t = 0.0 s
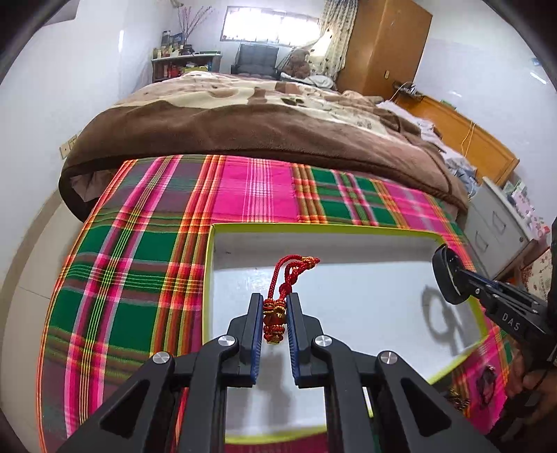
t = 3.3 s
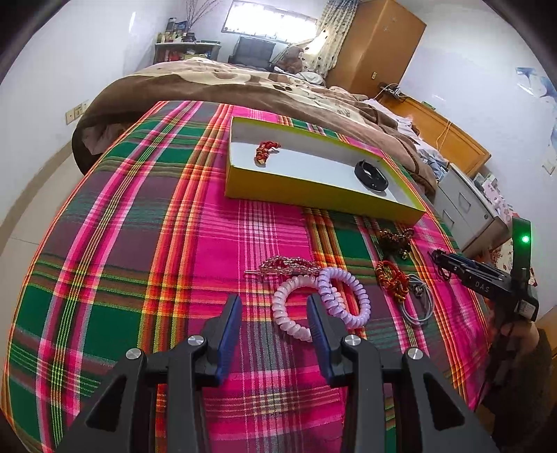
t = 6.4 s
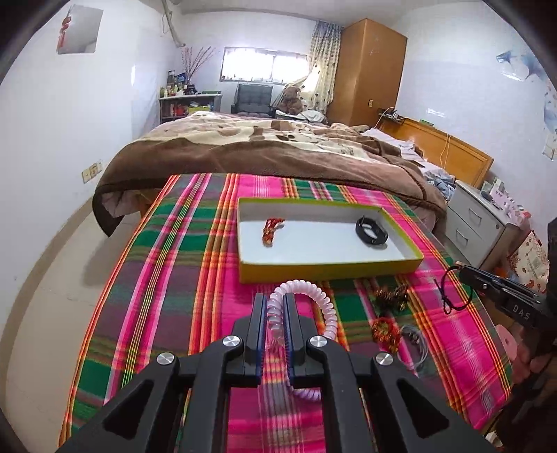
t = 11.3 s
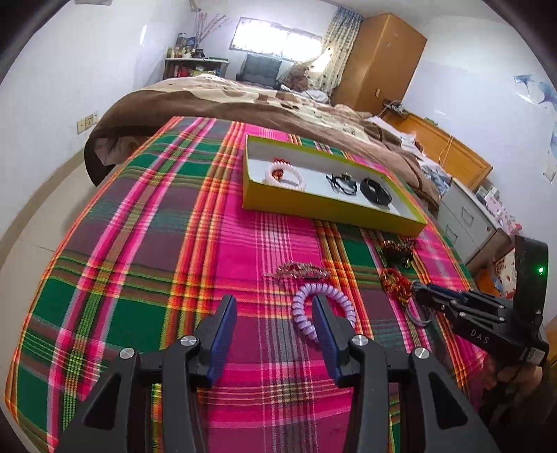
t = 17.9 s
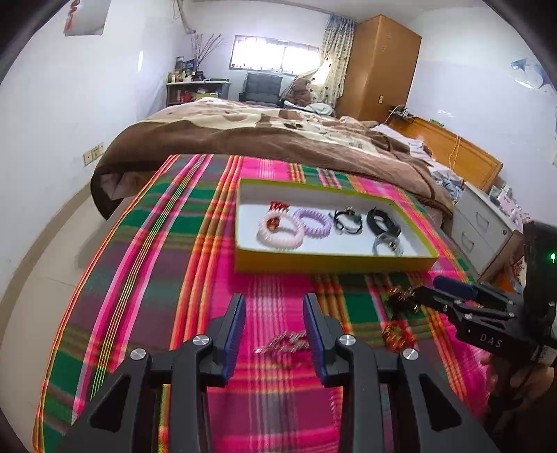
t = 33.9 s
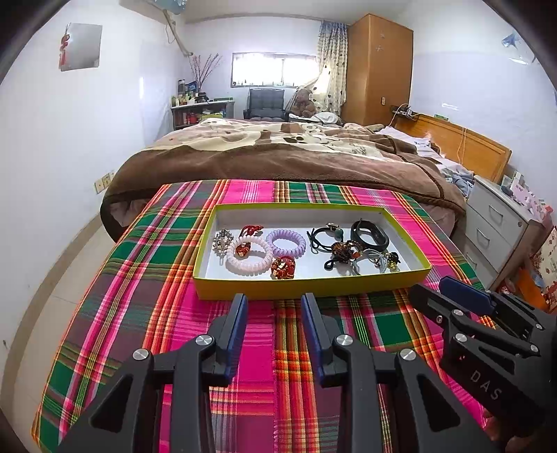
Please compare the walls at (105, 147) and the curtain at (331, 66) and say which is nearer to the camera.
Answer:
walls
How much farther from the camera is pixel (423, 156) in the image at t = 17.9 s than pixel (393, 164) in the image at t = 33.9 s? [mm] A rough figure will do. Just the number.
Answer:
376
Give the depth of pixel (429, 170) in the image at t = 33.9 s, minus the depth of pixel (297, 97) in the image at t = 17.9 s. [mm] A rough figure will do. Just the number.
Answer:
-1380
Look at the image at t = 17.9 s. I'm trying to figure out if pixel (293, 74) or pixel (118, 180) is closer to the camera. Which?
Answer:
pixel (118, 180)
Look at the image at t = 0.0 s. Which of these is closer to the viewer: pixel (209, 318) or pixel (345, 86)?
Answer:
pixel (209, 318)
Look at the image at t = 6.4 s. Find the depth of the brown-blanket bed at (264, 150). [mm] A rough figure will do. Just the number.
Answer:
847
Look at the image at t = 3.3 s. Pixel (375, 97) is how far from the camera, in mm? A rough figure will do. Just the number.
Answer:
1743
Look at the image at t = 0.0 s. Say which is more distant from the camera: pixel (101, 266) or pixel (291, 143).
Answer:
pixel (291, 143)
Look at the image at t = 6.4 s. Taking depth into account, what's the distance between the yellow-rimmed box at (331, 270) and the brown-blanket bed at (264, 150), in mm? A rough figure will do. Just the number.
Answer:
741
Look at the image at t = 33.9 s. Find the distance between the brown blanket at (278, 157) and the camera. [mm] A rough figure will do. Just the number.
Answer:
800
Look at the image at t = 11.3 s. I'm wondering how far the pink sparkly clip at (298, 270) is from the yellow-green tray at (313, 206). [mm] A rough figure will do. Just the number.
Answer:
80
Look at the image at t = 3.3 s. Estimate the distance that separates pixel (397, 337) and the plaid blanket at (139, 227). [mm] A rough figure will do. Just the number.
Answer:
234
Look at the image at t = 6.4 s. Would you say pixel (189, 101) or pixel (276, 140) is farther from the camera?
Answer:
pixel (189, 101)
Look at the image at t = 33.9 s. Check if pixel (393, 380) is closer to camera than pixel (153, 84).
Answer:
yes
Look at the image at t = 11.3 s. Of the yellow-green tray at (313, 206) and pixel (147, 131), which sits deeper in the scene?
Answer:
pixel (147, 131)
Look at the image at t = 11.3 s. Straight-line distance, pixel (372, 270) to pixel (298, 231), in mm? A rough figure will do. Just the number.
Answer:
90
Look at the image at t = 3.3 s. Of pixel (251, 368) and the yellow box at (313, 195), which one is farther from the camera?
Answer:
yellow box at (313, 195)
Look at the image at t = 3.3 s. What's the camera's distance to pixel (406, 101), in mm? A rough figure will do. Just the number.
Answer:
1471
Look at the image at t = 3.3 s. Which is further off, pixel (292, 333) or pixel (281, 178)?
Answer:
pixel (281, 178)
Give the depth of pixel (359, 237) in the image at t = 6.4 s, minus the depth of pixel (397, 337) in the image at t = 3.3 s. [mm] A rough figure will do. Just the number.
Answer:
197
